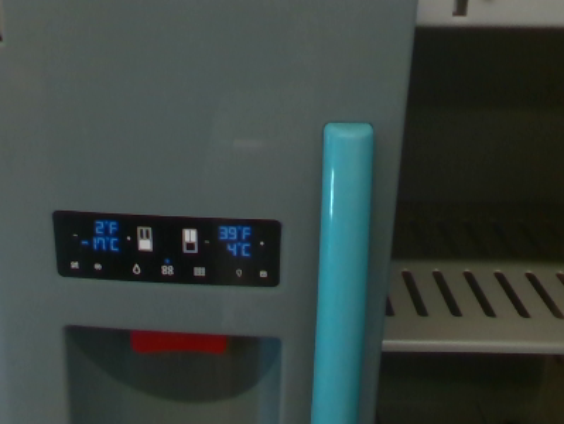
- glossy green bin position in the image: No glossy green bin in this image
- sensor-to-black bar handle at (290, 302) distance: Not in view
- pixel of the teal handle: (345, 324)
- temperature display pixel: (166, 248)
